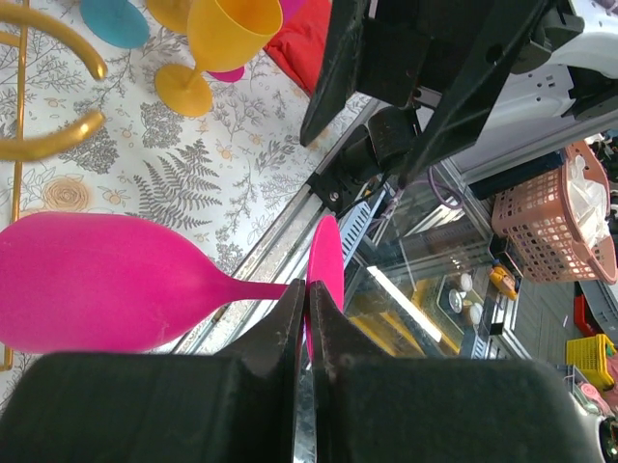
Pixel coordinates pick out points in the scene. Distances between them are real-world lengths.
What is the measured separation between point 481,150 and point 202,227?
67.3 cm

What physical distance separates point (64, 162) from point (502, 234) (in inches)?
34.85

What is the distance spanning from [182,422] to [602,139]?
58.89 inches

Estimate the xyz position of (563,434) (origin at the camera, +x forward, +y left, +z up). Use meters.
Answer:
(0.030, -0.020, -0.016)

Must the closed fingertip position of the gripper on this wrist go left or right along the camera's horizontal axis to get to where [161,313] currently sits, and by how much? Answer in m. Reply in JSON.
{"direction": "left", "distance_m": 0.067}

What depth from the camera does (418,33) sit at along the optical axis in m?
0.226

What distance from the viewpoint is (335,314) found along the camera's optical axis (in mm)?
102

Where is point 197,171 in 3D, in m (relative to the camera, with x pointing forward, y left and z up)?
(0.466, 0.141, 0.082)

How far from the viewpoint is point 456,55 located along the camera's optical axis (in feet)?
0.751

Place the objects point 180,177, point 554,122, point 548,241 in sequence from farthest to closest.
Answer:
point 548,241 > point 554,122 > point 180,177

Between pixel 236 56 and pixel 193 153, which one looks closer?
pixel 236 56

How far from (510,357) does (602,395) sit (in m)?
3.022

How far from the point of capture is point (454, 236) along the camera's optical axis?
80.3cm

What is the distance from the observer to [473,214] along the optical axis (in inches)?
34.81

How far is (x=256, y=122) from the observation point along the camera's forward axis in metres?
0.545

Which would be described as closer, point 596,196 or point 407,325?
point 407,325

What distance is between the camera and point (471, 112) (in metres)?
0.216

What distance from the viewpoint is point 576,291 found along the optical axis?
3607mm

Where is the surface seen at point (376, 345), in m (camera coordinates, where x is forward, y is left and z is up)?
(0.080, -0.014, -0.023)

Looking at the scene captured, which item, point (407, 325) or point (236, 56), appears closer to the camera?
point (236, 56)

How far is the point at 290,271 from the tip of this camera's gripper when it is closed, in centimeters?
36.5

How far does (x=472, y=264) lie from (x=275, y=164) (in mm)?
516

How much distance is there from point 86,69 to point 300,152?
0.296 meters

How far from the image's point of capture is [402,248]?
26.69 inches

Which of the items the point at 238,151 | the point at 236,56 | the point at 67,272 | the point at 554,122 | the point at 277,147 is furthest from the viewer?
the point at 554,122

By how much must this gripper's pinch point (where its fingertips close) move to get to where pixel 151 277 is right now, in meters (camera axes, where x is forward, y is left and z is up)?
(0.026, 0.071, 0.000)

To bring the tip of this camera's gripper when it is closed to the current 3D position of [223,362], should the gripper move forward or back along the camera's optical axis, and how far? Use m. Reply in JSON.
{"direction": "back", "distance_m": 0.114}
